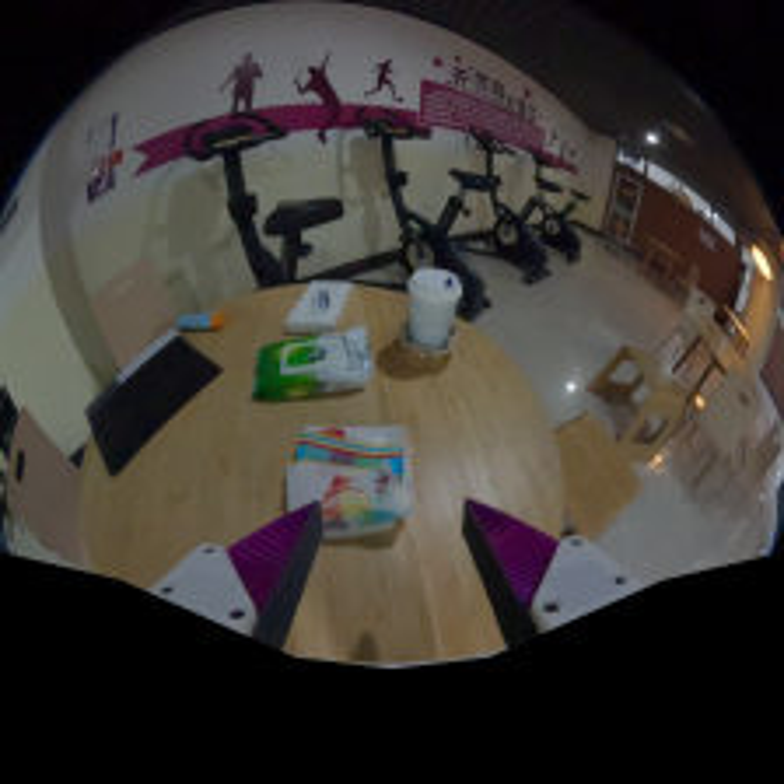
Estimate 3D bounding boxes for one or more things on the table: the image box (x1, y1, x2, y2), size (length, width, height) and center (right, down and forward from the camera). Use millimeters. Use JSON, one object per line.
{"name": "green wet wipes pack", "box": [252, 326, 374, 399], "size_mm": [207, 108, 49], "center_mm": [-139, -40, 509]}

